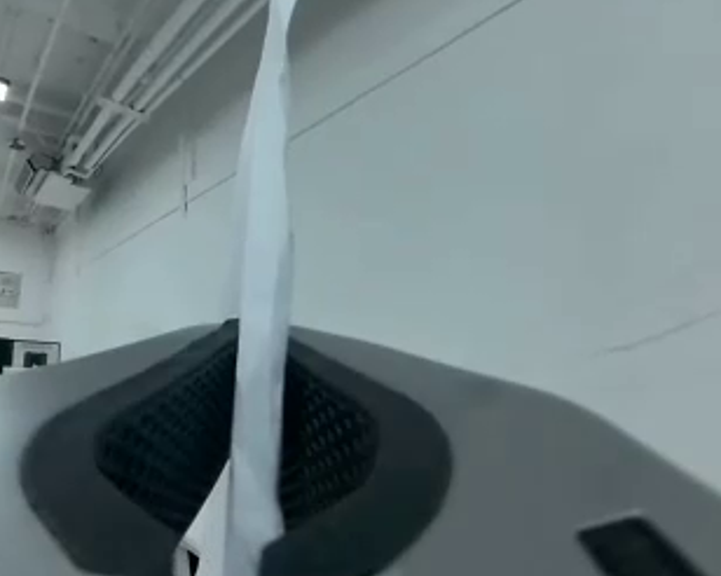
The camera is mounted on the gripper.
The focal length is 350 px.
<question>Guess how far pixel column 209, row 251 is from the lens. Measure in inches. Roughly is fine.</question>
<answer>I'd say 77 in.</answer>
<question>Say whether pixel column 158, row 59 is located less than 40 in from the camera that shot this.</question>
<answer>No</answer>
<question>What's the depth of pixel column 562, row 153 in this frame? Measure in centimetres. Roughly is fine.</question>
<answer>100 cm from the camera.</answer>
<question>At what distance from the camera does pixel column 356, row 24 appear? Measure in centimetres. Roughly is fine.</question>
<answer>Approximately 138 cm.</answer>
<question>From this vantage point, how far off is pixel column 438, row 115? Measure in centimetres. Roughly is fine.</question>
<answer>Somewhere near 120 cm.</answer>
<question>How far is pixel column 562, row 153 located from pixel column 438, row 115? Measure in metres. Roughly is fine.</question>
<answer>Just about 0.44 m.</answer>
